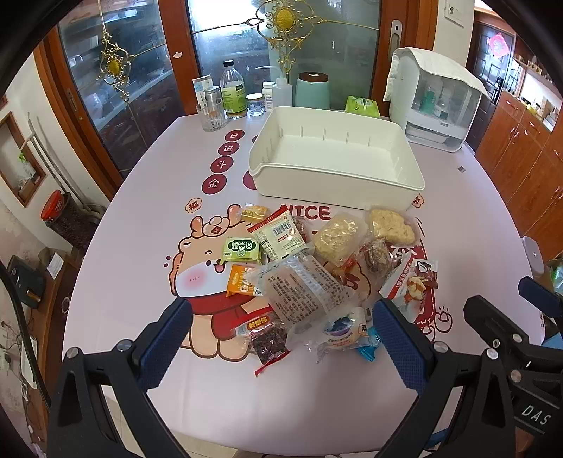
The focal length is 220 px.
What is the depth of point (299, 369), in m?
0.25
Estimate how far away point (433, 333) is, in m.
0.26
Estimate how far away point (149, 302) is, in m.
0.30
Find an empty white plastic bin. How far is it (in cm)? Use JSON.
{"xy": [334, 155], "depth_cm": 47.8}
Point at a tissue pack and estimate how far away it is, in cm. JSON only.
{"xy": [362, 105], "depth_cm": 50.5}
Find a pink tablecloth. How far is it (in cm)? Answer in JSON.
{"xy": [140, 211], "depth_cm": 41.8}
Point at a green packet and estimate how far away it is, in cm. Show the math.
Pixel: (242, 249)
Edge pixels: (223, 249), (260, 250)
Size in the image = √((260 − 223)² + (250 − 249)²) = 37 px
Physical size ≈ 5.9 cm
Depth = focal length × physical size ÷ size in the image = 220 × 5.9 ÷ 37 = 35.1 cm
